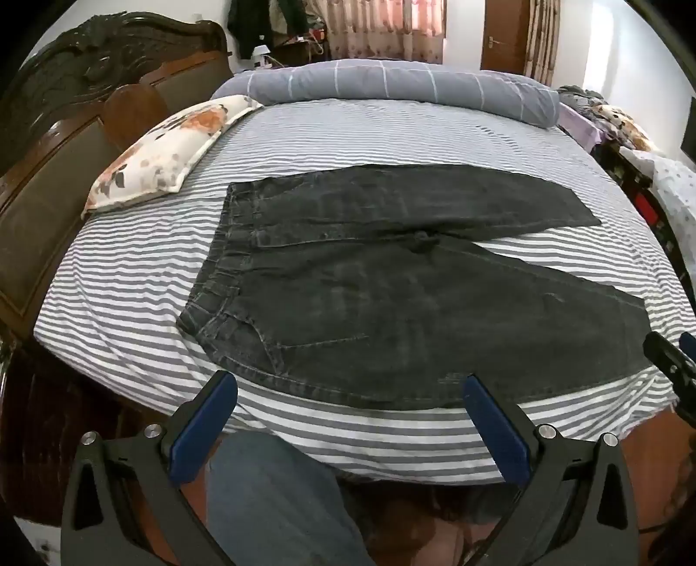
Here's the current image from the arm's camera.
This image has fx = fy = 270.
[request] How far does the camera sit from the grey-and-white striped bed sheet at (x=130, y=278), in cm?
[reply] 36.6
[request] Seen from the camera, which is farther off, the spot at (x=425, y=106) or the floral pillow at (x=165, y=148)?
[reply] spot at (x=425, y=106)
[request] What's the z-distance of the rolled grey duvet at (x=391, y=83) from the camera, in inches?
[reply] 30.9
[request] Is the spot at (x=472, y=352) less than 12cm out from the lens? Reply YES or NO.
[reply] NO
